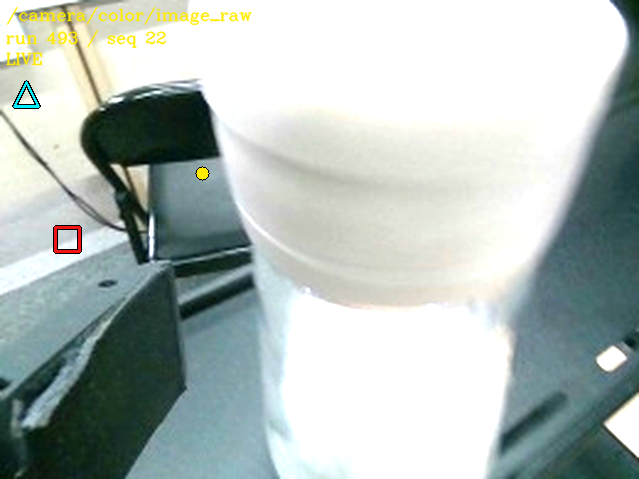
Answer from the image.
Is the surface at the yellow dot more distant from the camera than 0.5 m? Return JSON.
{"value": true}

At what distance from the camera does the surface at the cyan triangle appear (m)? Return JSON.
{"value_m": 1.26}

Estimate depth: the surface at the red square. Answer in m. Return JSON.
{"value_m": 1.55}

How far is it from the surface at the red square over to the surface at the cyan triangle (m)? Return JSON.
{"value_m": 0.44}

